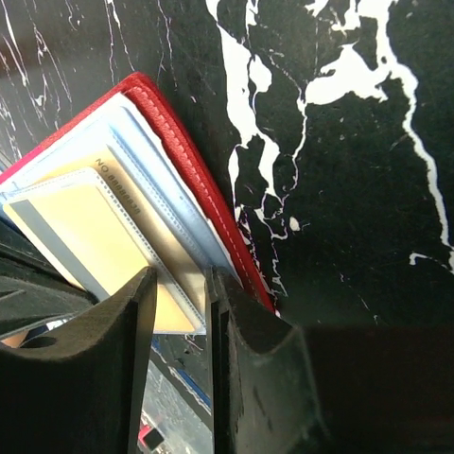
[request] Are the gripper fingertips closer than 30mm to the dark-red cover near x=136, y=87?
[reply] no
